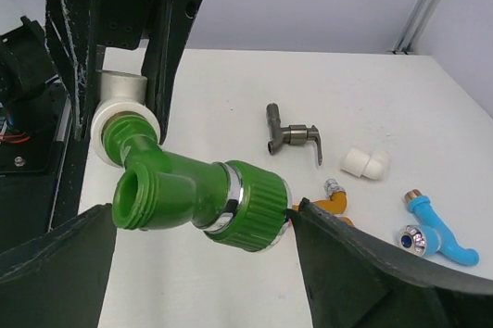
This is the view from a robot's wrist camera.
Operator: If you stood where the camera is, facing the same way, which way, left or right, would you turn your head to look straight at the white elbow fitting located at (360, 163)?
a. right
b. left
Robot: a. right
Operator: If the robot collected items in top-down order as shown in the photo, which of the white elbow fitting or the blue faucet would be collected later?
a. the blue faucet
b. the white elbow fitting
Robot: a. the blue faucet
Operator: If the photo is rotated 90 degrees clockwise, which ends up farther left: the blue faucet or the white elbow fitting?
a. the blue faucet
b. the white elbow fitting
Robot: a. the blue faucet
